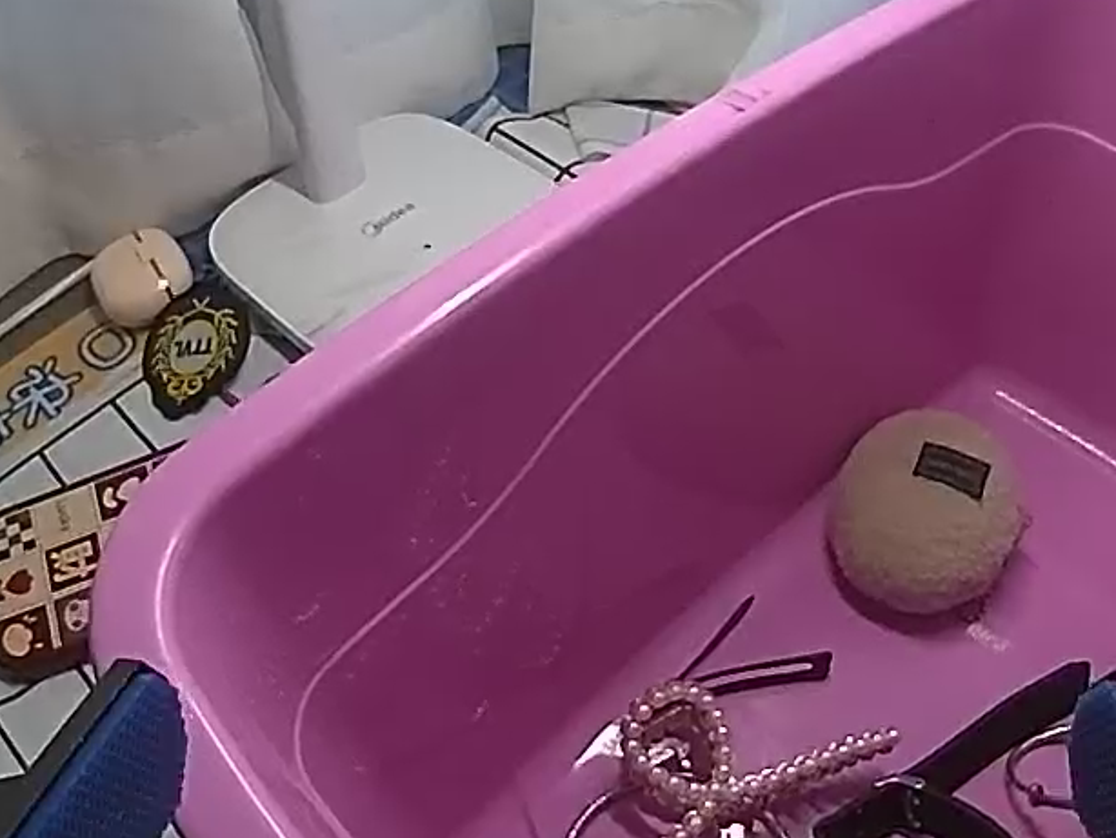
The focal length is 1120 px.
Q1. Which is the closer of the two, the pink plastic tub @ x=540, y=455 or the black hair pin @ x=767, y=668? Return JSON.
A1. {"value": "pink plastic tub"}

Q2. Which one is closer to the lens, the small earbud case @ x=135, y=273 or the beige round puff @ x=931, y=509, in this image? Return JSON.
A2. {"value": "beige round puff"}

Q3. In this image, is the beige round puff @ x=931, y=509 narrower than 3 cm? Return JSON.
A3. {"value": false}

Q4. How far do you reckon the beige round puff @ x=931, y=509 is from the pearl hair clip @ x=722, y=782? Give it in cm. Return JSON.
A4. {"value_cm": 11.1}

Q5. I want to know how far the white desk lamp @ x=368, y=219 is from the camera. Give it in cm. Return JSON.
A5. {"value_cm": 48.5}

Q6. How far back from the lens is the pearl hair clip @ x=722, y=782? Give it in cm. Return JSON.
A6. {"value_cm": 31.1}

